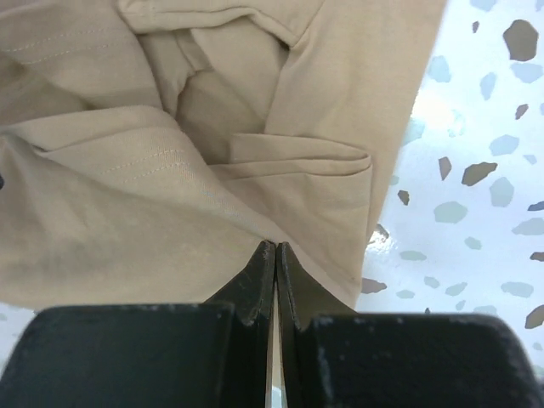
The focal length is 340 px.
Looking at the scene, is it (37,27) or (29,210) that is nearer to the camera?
(37,27)

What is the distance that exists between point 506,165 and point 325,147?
10.8 centimetres

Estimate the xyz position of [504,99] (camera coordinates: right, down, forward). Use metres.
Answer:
(0.124, -0.060, 0.181)

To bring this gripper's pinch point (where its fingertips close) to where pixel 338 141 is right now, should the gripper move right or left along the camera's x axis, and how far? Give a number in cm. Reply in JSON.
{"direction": "right", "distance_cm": 3.4}

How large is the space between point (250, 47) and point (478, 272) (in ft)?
0.637

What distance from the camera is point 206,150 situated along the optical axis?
0.194 meters

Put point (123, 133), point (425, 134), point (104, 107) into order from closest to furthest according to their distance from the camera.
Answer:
point (123, 133) → point (104, 107) → point (425, 134)

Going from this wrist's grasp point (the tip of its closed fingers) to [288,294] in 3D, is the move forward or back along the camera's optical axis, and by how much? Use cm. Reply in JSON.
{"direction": "back", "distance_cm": 6.2}

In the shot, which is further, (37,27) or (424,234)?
(424,234)

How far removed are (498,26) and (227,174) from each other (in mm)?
162

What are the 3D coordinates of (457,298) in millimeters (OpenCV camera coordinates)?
(120, 60, 222)

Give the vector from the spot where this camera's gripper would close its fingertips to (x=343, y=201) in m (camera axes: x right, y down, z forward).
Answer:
(0.038, -0.022, 0.037)

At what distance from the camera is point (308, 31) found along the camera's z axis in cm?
15.4

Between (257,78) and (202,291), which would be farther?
(202,291)

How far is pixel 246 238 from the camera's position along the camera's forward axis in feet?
0.557

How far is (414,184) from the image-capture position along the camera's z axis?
20.0 cm

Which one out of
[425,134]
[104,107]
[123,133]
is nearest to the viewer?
[123,133]

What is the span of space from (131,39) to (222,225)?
0.330 ft

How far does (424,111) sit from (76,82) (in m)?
0.182

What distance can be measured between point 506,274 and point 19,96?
1.007 feet

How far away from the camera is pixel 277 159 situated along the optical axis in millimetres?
186

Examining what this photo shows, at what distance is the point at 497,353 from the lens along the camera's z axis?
0.031 meters

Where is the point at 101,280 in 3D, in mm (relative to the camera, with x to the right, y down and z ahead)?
(-103, 41, 192)

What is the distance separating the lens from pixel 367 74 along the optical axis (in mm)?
167

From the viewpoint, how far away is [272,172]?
18.8cm

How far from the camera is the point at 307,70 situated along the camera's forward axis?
161 mm

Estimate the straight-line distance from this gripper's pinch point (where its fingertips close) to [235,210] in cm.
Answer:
2.6
